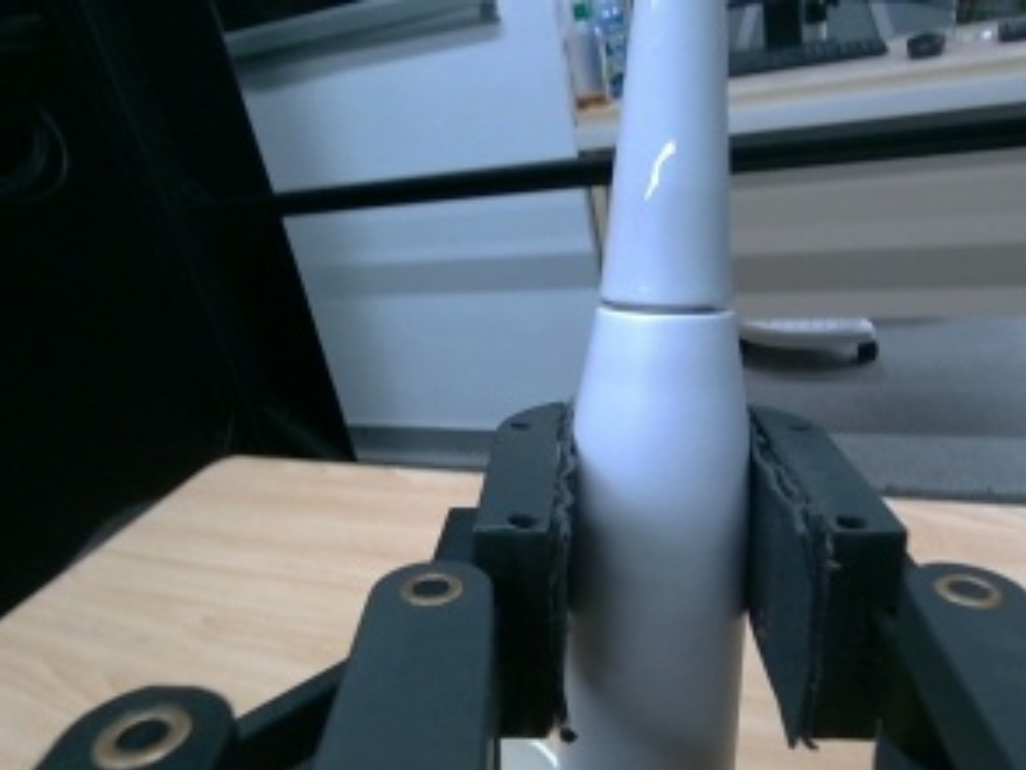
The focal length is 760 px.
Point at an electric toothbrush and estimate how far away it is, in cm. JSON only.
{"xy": [660, 579], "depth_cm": 9.2}
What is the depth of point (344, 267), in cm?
161.7
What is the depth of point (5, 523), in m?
1.29
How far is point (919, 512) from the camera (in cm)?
45.6
